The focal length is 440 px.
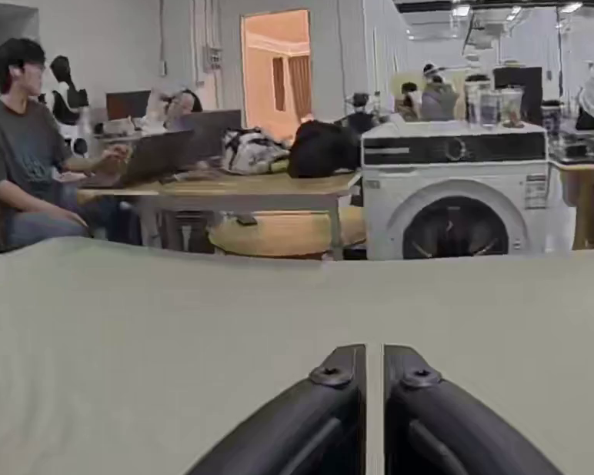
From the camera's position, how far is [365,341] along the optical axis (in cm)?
73.3

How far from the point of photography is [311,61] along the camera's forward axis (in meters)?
6.025

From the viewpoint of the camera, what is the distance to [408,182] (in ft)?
4.301

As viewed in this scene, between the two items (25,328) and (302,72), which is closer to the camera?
(25,328)

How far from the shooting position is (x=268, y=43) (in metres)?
6.331

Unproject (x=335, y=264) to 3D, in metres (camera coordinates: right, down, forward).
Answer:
(0.098, 0.070, 1.129)

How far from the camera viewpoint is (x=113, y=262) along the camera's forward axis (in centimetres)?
121.5

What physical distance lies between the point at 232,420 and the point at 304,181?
85.2 cm

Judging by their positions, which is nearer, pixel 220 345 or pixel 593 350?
pixel 593 350

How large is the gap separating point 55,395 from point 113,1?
241.49 inches

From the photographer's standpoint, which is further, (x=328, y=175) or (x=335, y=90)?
(x=335, y=90)

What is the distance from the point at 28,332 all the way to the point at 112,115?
15.894 ft

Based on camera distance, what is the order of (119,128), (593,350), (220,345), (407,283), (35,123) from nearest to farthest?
(593,350)
(220,345)
(407,283)
(35,123)
(119,128)

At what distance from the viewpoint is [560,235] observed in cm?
126.9

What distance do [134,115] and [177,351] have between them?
17.115ft

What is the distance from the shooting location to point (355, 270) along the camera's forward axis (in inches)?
41.87

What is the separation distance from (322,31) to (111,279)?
5.711 metres

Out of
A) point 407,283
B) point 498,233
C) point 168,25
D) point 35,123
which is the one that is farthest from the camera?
point 168,25

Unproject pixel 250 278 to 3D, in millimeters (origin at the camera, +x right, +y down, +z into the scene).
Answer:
(-114, 101, 1073)

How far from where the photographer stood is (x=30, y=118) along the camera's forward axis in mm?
1562

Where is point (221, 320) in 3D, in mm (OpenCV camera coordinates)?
(-150, 165, 856)

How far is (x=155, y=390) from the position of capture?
0.631 meters

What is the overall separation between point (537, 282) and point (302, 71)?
6120mm
